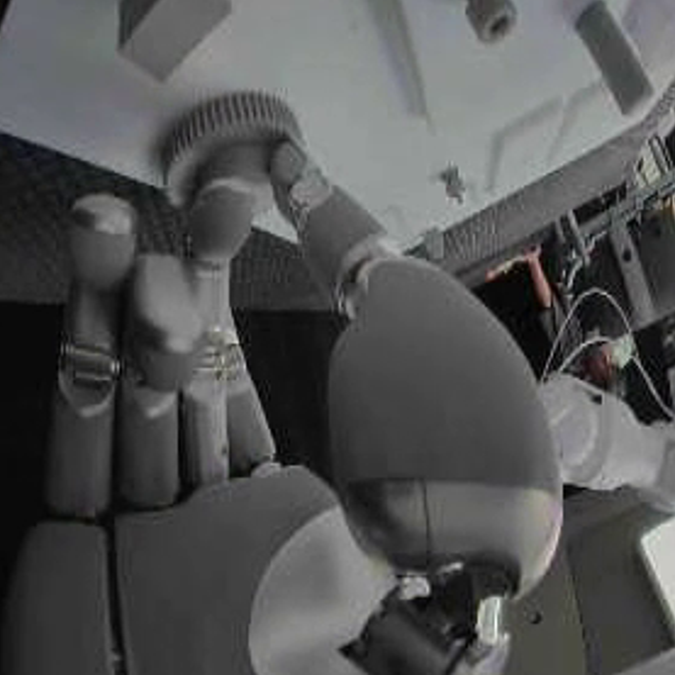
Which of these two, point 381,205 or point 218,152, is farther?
point 381,205

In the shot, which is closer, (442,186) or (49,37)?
(49,37)

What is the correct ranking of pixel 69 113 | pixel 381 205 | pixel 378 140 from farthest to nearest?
1. pixel 381 205
2. pixel 378 140
3. pixel 69 113

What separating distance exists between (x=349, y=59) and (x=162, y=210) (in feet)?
0.36

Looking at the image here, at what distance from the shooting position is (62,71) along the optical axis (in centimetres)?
5.6

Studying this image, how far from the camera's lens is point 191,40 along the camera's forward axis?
0.05 meters

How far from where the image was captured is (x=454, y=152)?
0.20 meters

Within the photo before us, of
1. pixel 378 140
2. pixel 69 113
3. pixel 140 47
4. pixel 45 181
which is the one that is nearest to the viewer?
pixel 140 47

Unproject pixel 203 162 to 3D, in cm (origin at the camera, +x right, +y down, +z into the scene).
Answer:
(-4.9, -5.2, 10.7)

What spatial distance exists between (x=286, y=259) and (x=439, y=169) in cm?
14.1

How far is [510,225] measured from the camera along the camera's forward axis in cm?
50.4

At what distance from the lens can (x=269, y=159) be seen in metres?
0.11

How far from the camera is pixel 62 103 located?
0.06 metres

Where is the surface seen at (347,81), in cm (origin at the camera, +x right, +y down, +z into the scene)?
(0.6, -7.8, 11.1)

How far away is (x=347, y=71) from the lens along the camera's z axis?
10.6cm

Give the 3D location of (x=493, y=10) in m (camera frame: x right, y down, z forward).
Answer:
(0.045, -0.065, 0.064)

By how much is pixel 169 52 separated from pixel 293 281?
0.31 m

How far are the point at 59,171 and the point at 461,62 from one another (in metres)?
0.16

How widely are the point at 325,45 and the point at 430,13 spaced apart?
3.6 centimetres

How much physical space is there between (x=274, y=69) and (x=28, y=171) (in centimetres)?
10.1

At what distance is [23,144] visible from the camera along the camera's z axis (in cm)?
7.0

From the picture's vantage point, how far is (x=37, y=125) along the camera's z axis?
6.5 centimetres

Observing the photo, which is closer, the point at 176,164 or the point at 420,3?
the point at 420,3
